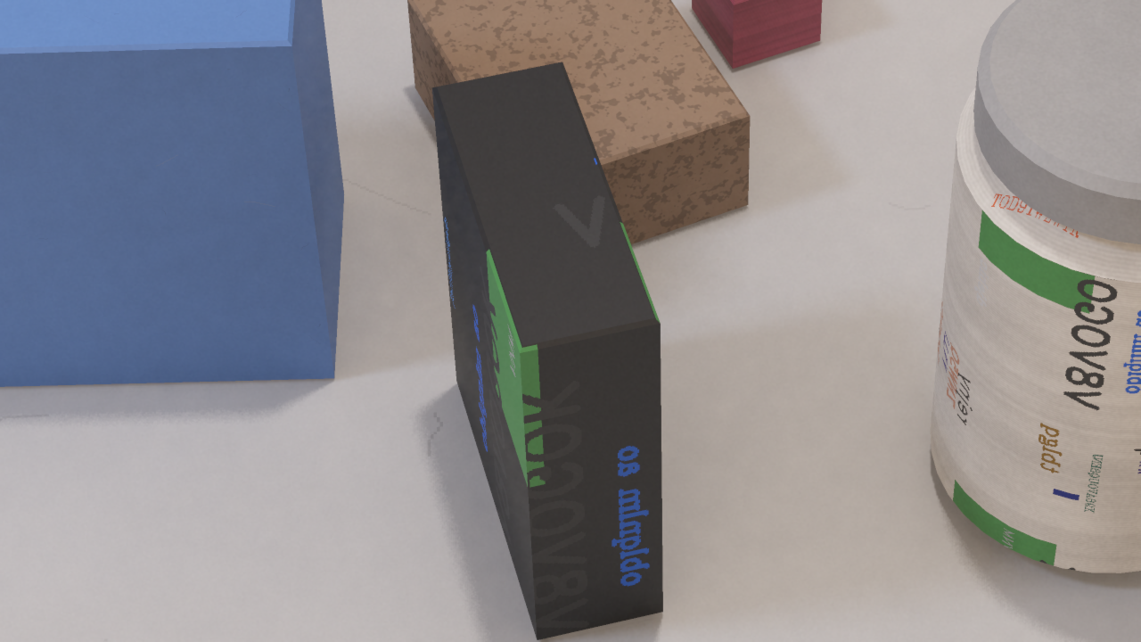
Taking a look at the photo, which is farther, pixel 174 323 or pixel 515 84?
pixel 174 323

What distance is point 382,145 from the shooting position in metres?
0.711

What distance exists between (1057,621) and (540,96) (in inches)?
5.71

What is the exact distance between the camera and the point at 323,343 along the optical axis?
0.656 meters

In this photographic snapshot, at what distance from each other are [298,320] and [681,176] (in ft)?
0.296

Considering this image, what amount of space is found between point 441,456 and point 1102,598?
137mm

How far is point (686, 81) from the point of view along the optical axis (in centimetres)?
68.1

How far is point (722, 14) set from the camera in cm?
71.7

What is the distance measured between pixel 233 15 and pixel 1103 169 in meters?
0.167

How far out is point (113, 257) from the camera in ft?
2.086

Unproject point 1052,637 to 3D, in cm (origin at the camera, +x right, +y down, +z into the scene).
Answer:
(9.4, 6.2, 61.6)

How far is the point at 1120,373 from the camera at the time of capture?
0.574 m

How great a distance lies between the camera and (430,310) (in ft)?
2.223

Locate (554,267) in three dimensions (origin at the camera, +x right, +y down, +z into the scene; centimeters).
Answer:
(-0.3, -1.0, 56.6)

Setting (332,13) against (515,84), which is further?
(332,13)

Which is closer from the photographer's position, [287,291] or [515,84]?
[515,84]

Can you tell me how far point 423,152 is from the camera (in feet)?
2.327
